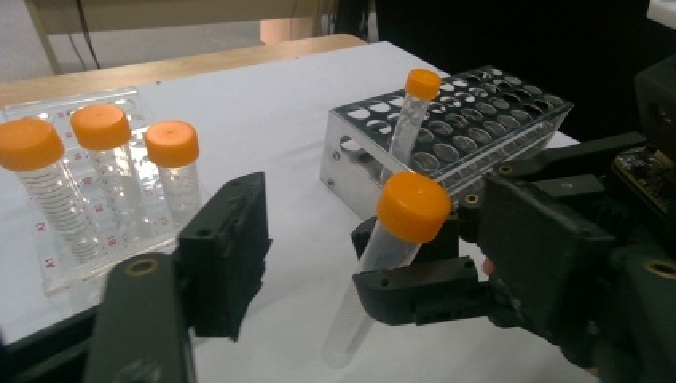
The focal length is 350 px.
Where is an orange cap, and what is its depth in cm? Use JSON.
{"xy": [413, 203], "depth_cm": 10.2}
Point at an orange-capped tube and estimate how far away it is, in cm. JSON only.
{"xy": [172, 146], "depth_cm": 14.1}
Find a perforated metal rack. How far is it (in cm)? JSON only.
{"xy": [493, 118], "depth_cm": 30.0}
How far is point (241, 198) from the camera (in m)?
0.086
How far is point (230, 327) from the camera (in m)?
0.077
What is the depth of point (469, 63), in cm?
113.8
